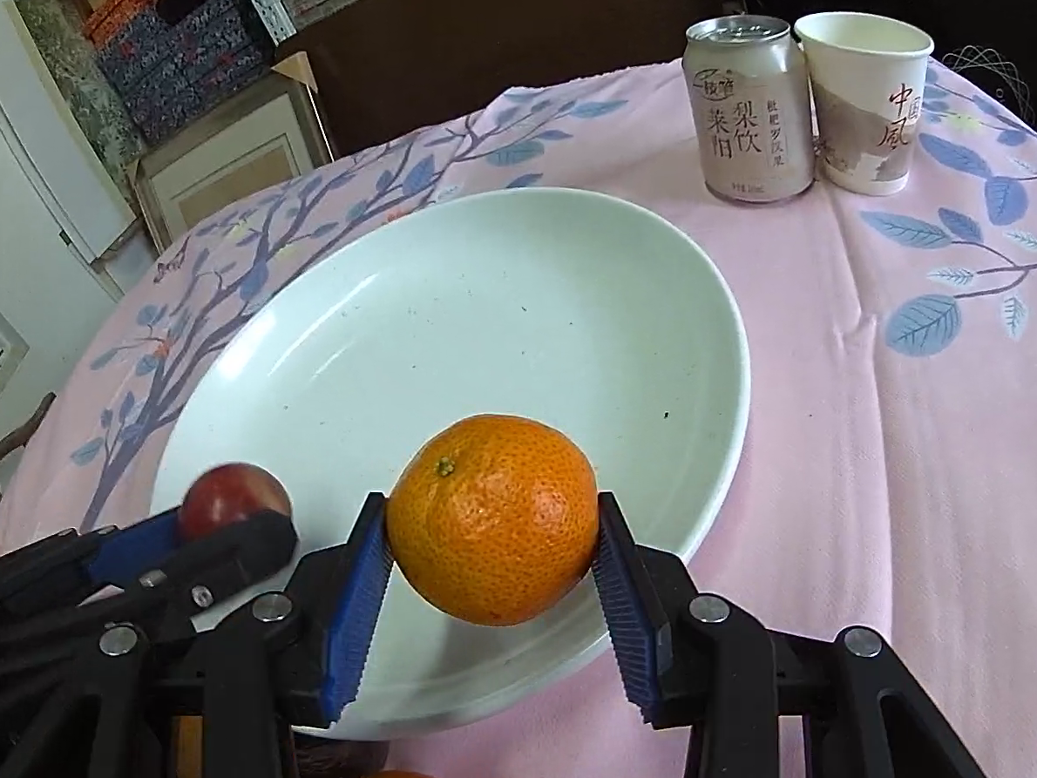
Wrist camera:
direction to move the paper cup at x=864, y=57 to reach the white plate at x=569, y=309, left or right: left
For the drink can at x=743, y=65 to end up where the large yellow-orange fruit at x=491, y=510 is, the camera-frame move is 115 millimeters to the left, 166 millimeters down and 99 millimeters back.
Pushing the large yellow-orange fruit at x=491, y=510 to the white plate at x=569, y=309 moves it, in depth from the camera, farther
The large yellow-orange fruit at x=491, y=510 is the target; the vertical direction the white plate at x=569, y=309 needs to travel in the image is down.
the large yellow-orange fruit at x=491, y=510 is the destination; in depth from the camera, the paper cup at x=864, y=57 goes closer
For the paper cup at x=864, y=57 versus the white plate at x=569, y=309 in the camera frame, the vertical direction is up.
